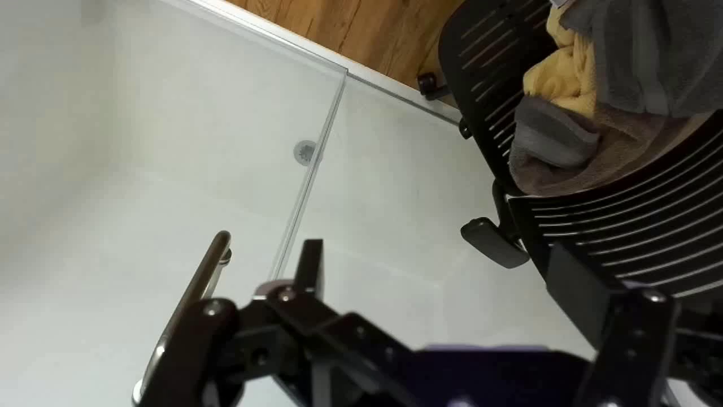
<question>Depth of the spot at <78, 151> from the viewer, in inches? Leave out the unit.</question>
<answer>62.4</answer>
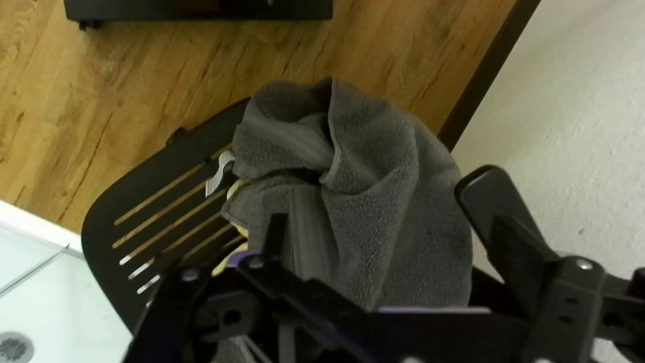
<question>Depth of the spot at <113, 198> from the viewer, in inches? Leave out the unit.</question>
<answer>20.9</answer>
